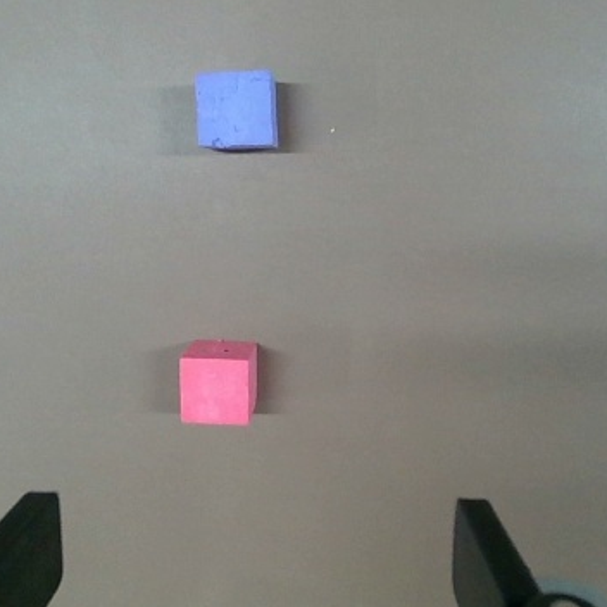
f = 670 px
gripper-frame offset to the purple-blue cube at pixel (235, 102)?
4.3 cm left, 17.5 cm up and 39.3 cm forward.
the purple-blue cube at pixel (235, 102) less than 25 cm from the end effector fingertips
No.
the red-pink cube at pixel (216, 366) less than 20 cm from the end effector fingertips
No.
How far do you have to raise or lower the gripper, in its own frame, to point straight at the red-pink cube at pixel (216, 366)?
4.5 cm down.
